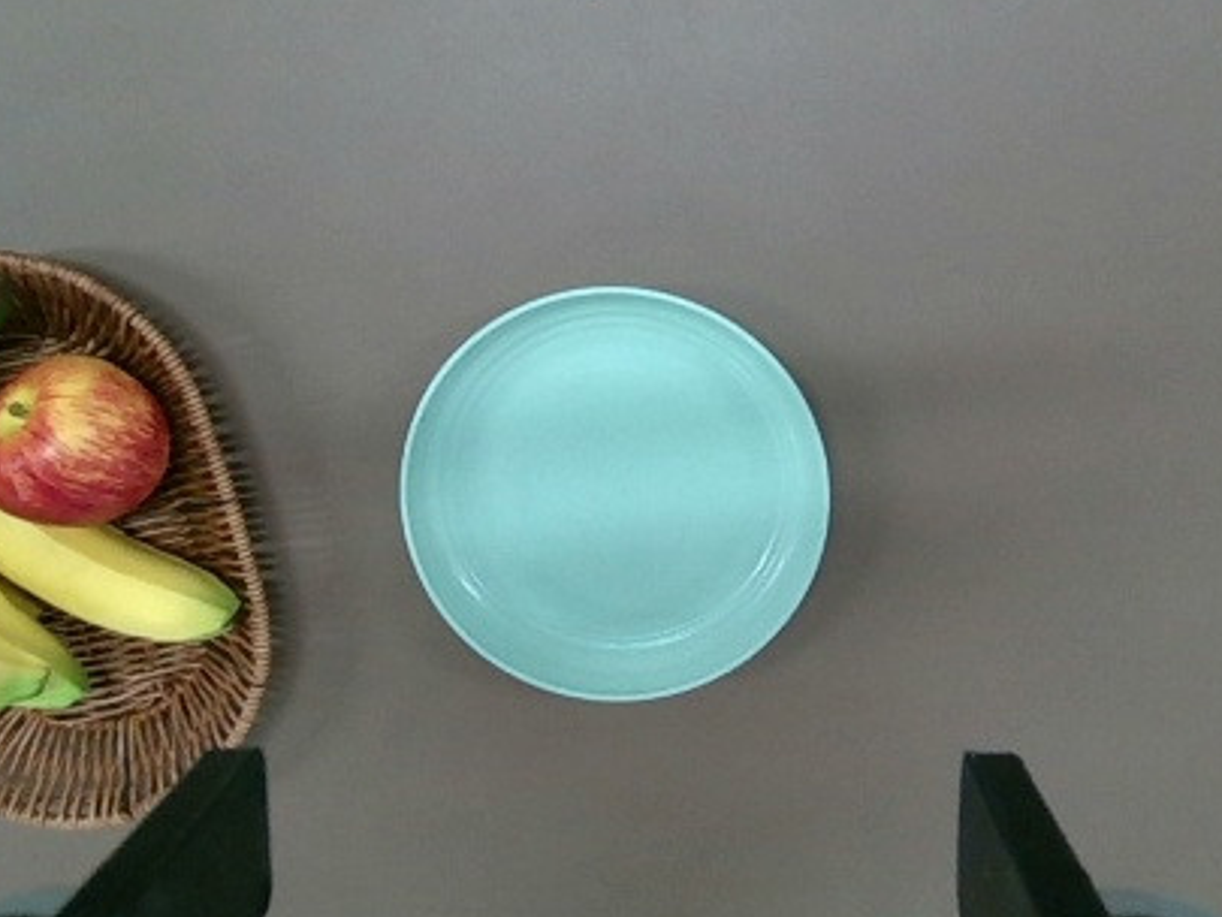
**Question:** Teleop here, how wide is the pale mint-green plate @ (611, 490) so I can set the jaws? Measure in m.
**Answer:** 0.200 metres

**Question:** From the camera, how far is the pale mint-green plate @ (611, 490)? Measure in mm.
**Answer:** 559 millimetres

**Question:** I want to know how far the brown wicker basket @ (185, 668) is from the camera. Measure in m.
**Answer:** 0.570 metres

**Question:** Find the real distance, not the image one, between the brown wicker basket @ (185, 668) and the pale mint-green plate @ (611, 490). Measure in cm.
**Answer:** 22.8 centimetres

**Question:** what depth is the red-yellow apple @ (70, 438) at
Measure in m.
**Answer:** 0.489 metres

